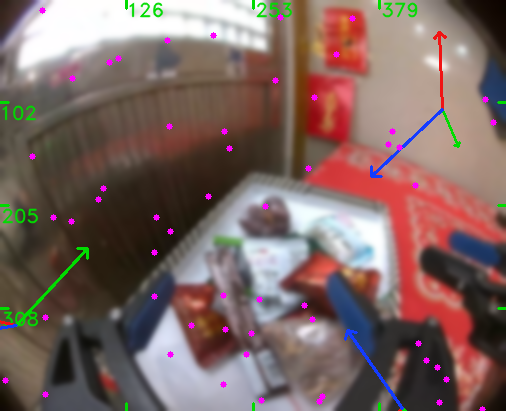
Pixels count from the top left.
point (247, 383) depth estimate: 11.2 cm
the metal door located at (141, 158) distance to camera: 27.7 cm
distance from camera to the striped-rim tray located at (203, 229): 22.2 cm
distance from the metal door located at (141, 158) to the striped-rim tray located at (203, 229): 17.7 cm
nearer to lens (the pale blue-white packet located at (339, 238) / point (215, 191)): the pale blue-white packet located at (339, 238)
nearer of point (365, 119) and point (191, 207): point (191, 207)
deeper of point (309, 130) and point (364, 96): point (309, 130)
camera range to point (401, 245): 21.9 cm
